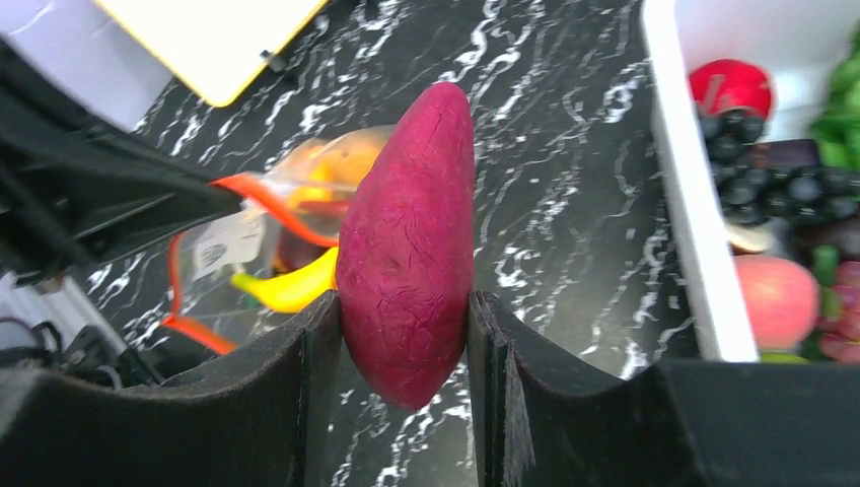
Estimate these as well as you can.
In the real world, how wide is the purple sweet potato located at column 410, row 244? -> Best guess: 4.3 centimeters.
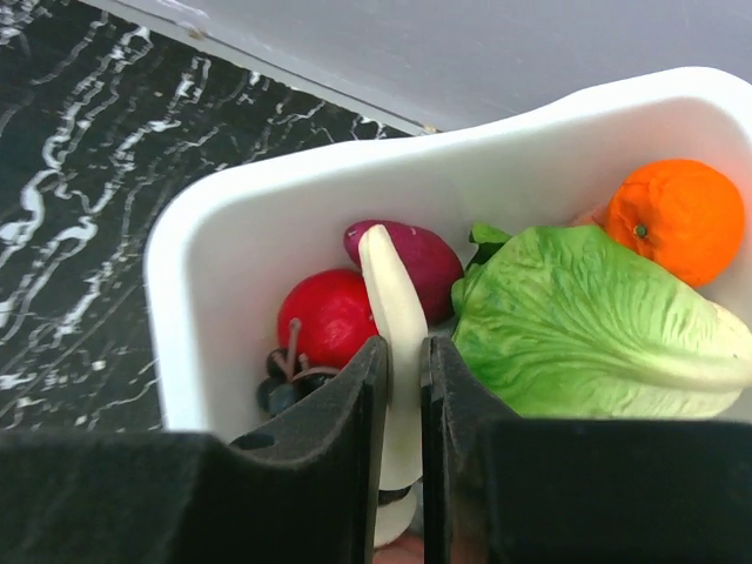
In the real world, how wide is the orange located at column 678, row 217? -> Best guess: 6.9 centimeters.
